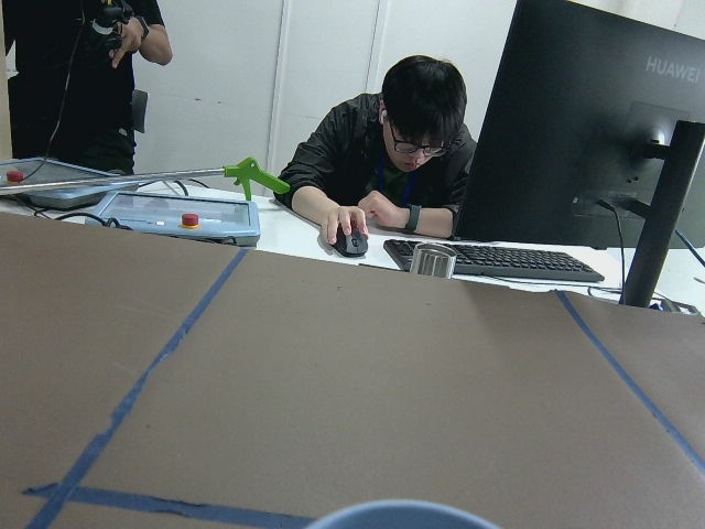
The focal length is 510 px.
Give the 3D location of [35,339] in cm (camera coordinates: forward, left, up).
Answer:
(38.5, 24.1, -5.8)

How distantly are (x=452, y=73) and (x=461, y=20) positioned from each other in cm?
154.4

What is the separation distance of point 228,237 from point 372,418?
0.62 m

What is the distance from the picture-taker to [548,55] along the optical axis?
63.6 centimetres

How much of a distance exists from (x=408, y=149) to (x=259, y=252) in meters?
0.55

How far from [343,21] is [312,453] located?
92.42 inches

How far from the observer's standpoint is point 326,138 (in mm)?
1238

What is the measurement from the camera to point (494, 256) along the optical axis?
1.07 metres

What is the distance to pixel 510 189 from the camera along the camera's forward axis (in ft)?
2.29

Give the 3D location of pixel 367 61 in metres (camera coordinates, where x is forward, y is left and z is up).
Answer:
(2.375, -0.063, 0.940)

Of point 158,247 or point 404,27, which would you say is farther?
point 404,27

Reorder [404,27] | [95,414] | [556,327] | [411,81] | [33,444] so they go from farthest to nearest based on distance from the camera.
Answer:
1. [404,27]
2. [411,81]
3. [556,327]
4. [95,414]
5. [33,444]

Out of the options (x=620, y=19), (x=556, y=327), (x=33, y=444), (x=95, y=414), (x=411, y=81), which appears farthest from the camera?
(x=411, y=81)

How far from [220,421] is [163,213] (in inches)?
28.55

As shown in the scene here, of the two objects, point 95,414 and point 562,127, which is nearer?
point 95,414

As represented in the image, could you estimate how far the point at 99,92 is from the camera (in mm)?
1572

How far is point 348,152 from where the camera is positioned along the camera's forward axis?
1231 mm

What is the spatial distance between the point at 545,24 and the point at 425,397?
0.49 m

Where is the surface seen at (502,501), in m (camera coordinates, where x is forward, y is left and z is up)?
(0.302, -0.088, -0.142)

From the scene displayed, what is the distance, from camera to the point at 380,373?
416 millimetres

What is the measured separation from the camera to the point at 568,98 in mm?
668

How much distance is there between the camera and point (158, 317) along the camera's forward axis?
0.45 meters

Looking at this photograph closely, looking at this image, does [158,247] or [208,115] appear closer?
[158,247]
